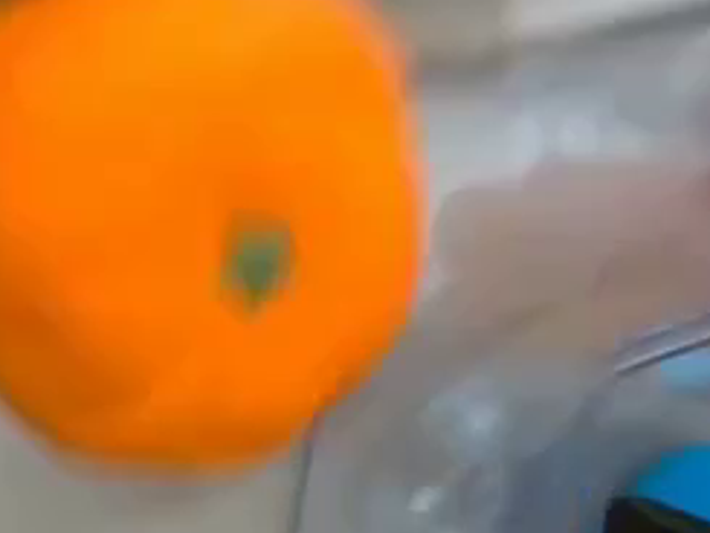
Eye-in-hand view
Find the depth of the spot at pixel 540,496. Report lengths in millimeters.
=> Around 233 millimeters
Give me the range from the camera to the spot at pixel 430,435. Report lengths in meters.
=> Around 0.209 meters
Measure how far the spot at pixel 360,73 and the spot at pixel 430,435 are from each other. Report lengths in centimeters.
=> Around 11.1 centimeters
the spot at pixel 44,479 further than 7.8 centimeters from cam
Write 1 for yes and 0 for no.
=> 1
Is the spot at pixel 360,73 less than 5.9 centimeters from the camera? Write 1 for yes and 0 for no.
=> 0
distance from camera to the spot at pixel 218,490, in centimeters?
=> Around 17.9 centimeters
